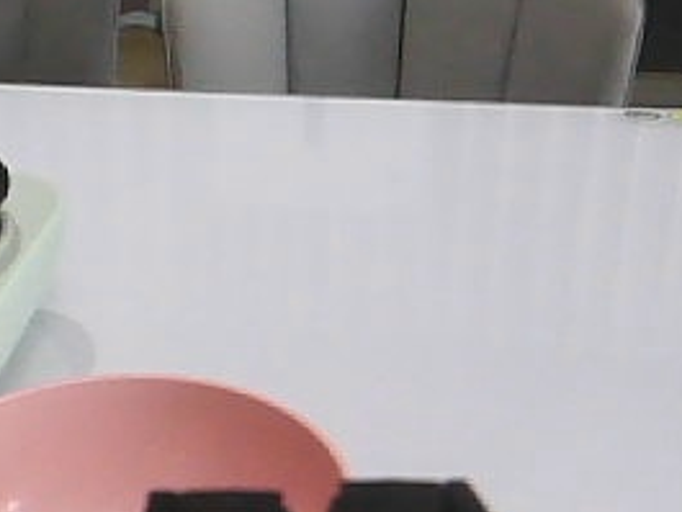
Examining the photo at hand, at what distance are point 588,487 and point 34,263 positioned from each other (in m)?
0.233

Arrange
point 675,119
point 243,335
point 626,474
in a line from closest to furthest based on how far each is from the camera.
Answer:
point 626,474, point 243,335, point 675,119

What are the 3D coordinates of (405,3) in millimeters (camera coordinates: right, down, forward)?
(69, -270, 1358)

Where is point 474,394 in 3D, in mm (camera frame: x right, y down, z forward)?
(55, 58, 530)

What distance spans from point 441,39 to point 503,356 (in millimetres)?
830

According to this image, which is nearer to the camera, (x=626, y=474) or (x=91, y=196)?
(x=626, y=474)

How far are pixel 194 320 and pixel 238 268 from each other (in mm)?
62

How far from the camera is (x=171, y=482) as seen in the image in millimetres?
402

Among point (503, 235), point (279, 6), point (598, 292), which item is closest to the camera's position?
point (598, 292)

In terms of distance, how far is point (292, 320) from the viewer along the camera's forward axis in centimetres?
58.4

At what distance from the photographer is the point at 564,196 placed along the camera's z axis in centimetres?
74.8

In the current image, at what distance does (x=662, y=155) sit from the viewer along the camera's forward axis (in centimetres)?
81.6

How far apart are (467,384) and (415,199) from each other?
21.4 centimetres

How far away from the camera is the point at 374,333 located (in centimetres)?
57.7

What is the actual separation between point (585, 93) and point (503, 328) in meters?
0.705

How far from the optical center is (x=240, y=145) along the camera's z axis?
80.8 centimetres

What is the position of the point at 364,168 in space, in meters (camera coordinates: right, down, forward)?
(0.014, -0.054, 0.777)

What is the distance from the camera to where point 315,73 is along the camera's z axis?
1358mm

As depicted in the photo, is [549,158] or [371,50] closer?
[549,158]

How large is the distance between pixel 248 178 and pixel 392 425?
0.932 ft

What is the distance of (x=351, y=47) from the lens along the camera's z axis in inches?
53.49

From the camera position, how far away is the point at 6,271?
48.2 cm

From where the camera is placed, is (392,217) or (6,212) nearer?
(6,212)
